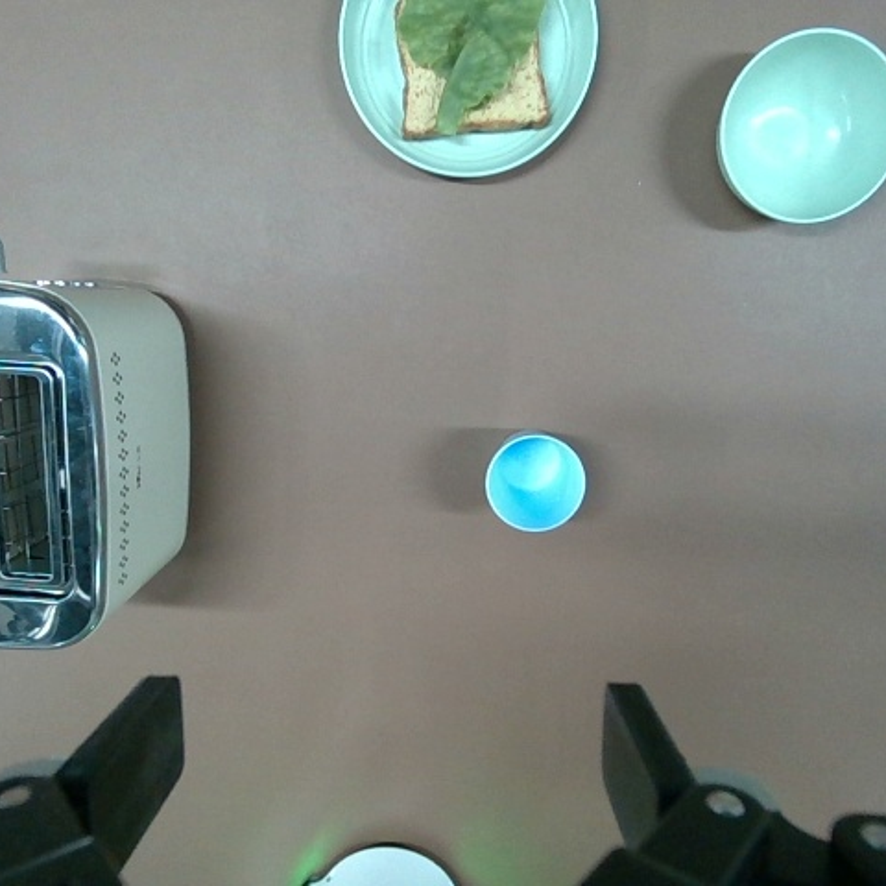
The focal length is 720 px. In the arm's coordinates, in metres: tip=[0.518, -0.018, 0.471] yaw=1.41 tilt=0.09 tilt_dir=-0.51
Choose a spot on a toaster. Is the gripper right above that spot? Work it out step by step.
Toaster: pixel (67, 370)
Spot straight below the gripper: (444, 429)
Offset right in the picture ≈ -0.236 m
Offset up in the picture ≈ 0.067 m
Picture right, in the arm's axes = (cos(yaw), sin(yaw)) = (cos(1.41), sin(1.41)) = (0.160, 0.987)
Picture up, in the arm's axes = (-sin(yaw), cos(yaw)) = (-0.987, 0.160)
Move = offset right · picture right + offset up · picture up = -0.236 · (0.160, 0.987) + 0.067 · (-0.987, 0.160) = (-0.104, -0.222) m
Target = tip + move = (0.518, -0.018) + (-0.104, -0.222) = (0.414, -0.240) m
Length of the move = √((-0.104)² + (-0.222)²) = 0.245 m
Lined up (within 0.02 m)? 0.245 ≥ 0.02, so no
